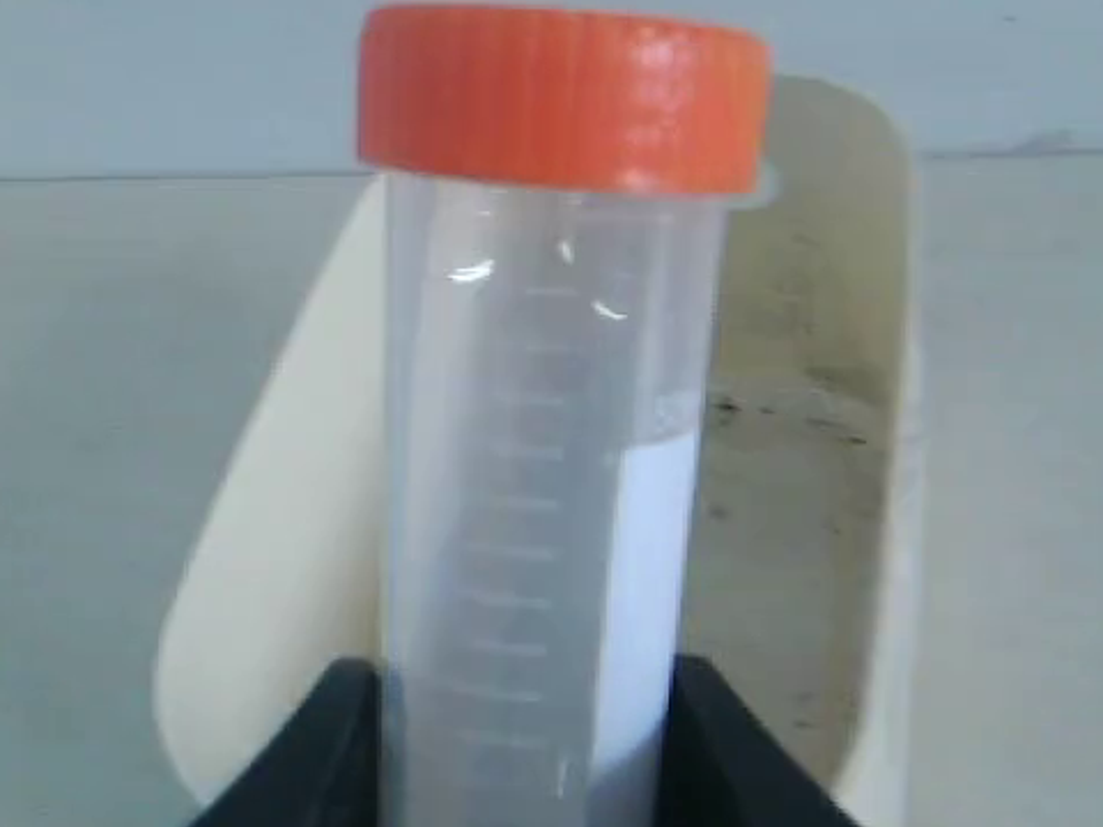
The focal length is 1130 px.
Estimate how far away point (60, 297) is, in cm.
65.0
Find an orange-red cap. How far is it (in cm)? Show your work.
Position in the image: (566, 93)
Opposite edges: (556, 190), (569, 9)
Size in the image = √((569 - 556)² + (190 - 9)²) = 181 px
Physical size ≈ 1.3 cm
Distance from the camera = focal length · physical size / size in the image = 1130 · 1.3 / 181 = 8.1 cm
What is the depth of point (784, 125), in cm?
34.9
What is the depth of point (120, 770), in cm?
44.0
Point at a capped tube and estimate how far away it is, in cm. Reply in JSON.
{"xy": [561, 465], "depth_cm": 9.2}
